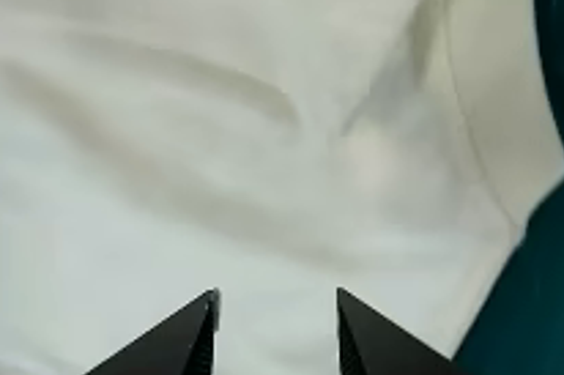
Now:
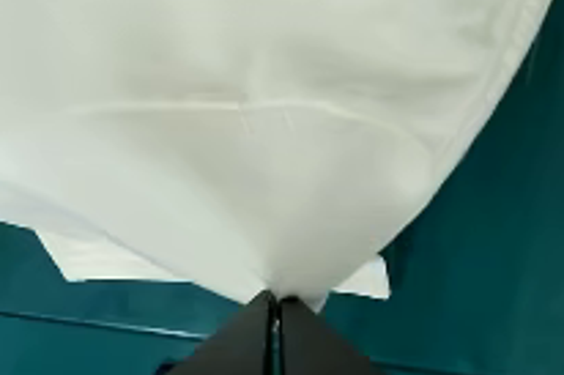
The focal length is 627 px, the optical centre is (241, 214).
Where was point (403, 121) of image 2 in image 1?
out of view
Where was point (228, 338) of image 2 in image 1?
on the gripper
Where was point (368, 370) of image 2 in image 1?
on the gripper
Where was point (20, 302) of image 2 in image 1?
out of view
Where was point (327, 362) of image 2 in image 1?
on the gripper
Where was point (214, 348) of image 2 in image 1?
on the gripper
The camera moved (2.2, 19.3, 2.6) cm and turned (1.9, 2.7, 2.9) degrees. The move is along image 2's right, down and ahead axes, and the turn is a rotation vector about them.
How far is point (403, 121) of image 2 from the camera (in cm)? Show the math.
Match in image 1: out of view, so can't triangulate
Depth by eye ≈ 25.2 cm
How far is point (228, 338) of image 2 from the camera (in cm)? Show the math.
Match in image 1: it moves with the camera, so can't triangulate
Depth by eye ≈ 13.4 cm
